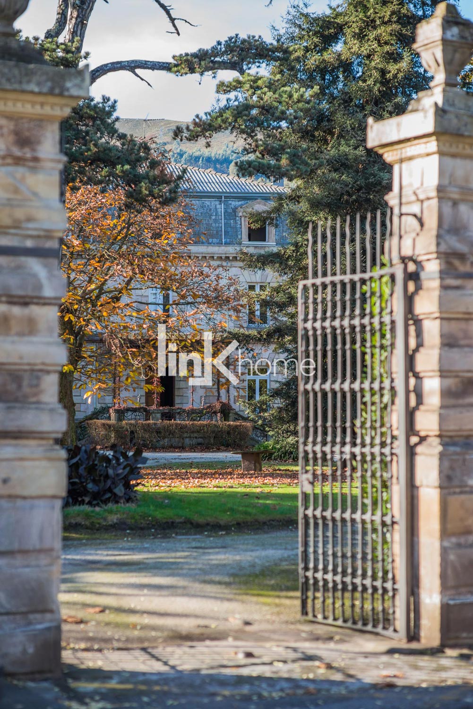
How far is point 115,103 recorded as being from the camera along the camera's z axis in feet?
57.5

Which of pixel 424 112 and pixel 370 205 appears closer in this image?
pixel 424 112

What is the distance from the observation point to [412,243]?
6707 mm

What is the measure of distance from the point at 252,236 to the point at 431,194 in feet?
127

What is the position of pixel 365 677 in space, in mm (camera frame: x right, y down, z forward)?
(803, 2011, 5547)

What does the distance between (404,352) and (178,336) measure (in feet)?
55.0

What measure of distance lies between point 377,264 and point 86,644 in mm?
3622

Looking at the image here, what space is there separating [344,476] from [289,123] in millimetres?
7442

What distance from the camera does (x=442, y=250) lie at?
650cm

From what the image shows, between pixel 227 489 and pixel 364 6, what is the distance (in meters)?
15.4

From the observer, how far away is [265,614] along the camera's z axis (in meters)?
7.23

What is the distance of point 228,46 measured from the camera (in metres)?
18.1

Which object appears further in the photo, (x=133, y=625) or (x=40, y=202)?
(x=133, y=625)

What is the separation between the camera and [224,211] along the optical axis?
44438mm

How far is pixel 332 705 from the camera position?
5.01m

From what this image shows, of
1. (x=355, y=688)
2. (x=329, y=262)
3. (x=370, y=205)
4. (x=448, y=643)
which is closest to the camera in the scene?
(x=355, y=688)

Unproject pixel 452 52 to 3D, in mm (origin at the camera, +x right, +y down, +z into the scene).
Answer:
(1625, -2270, 6703)

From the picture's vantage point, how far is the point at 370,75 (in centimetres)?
2484

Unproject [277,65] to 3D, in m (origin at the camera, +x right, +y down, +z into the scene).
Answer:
(0.86, -6.04, 18.62)

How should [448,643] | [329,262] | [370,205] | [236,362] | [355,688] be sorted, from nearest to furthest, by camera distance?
[355,688] < [448,643] < [329,262] < [370,205] < [236,362]

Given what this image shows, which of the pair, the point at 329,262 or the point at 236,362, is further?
the point at 236,362

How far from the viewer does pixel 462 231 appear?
662cm

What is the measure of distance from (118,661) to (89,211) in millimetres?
17237
